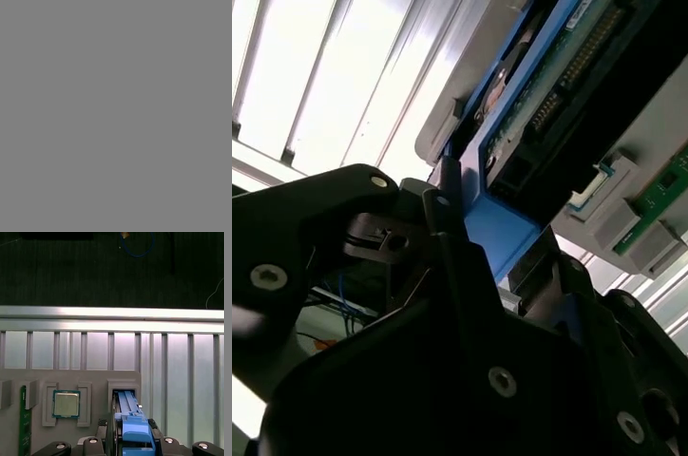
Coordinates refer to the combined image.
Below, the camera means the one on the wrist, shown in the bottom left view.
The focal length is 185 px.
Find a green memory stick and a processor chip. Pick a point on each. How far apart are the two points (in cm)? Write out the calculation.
Green memory stick: pixel (23, 428), depth: about 23.9 cm
Processor chip: pixel (66, 403), depth: about 24.8 cm
Difference across the image: about 6.2 cm
Depth difference = 24.8 - 23.9 = 0.9 cm
Straight-line distance = sqrt(difference across the image^2 + depth difference^2) = sqrt(6.2^2 + 0.9^2) = 6.3 cm
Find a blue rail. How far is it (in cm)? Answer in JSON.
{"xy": [129, 419], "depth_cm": 13.8}
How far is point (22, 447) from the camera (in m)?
0.237
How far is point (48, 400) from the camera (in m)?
0.251
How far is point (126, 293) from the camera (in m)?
1.116
